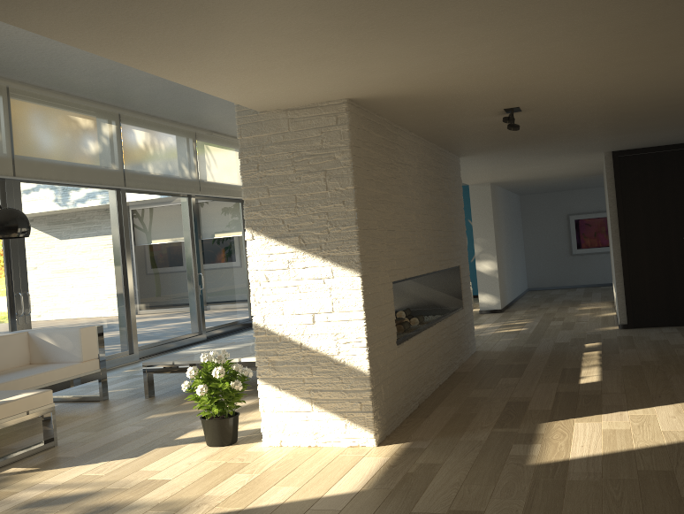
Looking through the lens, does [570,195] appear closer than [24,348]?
No

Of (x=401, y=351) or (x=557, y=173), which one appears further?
(x=557, y=173)

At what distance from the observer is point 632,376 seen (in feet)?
19.3

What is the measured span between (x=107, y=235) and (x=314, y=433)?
5.33 meters

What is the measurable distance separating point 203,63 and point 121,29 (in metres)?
0.60

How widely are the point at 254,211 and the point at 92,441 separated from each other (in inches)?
76.2

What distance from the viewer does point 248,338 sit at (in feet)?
36.3

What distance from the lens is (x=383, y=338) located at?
469 cm

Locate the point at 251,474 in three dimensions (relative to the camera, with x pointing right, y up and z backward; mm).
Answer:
(-466, -1116, -4034)

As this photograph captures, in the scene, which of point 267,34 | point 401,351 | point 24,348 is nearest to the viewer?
point 267,34

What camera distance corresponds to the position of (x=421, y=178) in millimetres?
6076

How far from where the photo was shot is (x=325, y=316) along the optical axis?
4.46 meters

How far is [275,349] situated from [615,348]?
4.06 m

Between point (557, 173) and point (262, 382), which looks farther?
point (557, 173)

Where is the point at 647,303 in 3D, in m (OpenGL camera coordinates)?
(3.32, -0.51, -8.65)

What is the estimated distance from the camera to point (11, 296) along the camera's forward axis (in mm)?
7439

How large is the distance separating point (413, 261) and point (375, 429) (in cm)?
155

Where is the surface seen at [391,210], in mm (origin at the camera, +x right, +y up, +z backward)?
(318, 299, -5102)

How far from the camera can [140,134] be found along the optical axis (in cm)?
971

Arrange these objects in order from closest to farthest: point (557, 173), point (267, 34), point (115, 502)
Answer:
point (267, 34) → point (115, 502) → point (557, 173)

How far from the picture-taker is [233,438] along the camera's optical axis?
4715mm

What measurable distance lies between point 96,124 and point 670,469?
721cm

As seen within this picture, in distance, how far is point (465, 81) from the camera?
4.22 metres
